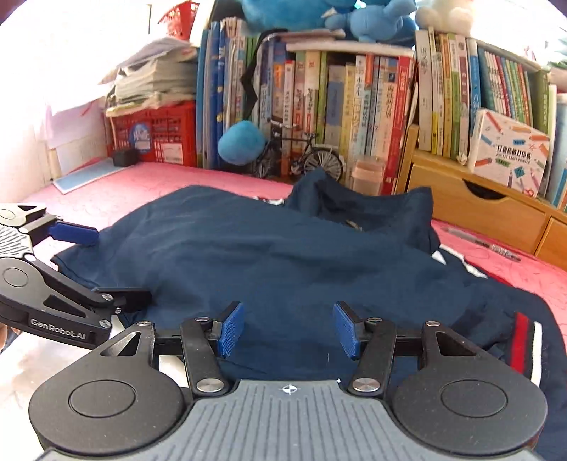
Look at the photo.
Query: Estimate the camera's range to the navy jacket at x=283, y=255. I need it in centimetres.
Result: 22.0 cm
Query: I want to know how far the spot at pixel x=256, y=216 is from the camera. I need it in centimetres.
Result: 26.9 cm
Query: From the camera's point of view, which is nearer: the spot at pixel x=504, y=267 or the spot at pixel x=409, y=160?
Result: the spot at pixel x=504, y=267
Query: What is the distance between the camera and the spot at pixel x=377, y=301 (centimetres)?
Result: 19.0 cm
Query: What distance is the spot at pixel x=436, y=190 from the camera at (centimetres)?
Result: 32.5 cm
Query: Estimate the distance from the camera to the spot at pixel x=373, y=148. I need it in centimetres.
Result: 37.3 cm
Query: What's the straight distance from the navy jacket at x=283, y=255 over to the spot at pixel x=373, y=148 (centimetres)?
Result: 25.3 cm
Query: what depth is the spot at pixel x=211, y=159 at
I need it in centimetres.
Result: 46.4 cm
